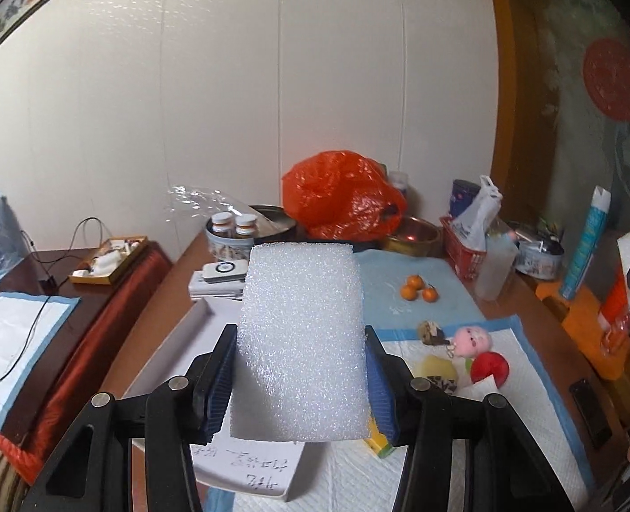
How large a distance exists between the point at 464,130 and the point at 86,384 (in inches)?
53.04

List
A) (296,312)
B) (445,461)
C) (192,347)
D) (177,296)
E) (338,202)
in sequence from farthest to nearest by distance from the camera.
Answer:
(338,202)
(177,296)
(192,347)
(296,312)
(445,461)

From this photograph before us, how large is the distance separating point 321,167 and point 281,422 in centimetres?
66.0

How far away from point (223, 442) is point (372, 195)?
59.3cm

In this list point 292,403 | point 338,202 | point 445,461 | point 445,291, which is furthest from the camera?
point 338,202

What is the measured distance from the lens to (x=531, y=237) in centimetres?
67.1

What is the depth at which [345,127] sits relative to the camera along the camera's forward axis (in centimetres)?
78.8

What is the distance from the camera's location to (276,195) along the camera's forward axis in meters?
0.886

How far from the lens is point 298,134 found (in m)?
0.794

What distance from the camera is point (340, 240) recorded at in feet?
2.249

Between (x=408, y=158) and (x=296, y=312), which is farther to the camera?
(x=408, y=158)

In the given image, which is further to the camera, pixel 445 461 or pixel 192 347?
pixel 192 347

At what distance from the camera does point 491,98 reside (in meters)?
0.721

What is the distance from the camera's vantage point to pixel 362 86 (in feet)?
2.378

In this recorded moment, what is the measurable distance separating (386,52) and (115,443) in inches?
38.24

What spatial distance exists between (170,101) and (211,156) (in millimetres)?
251

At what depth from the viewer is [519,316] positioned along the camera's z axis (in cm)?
50.7

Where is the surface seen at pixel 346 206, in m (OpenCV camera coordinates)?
(0.079, -0.123, 0.676)

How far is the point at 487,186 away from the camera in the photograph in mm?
627

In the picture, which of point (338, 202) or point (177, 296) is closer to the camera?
point (177, 296)

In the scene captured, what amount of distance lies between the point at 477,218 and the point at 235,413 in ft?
2.377

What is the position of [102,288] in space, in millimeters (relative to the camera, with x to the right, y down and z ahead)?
(-645, 94, 646)

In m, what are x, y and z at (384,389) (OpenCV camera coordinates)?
(0.022, 0.040, 0.074)
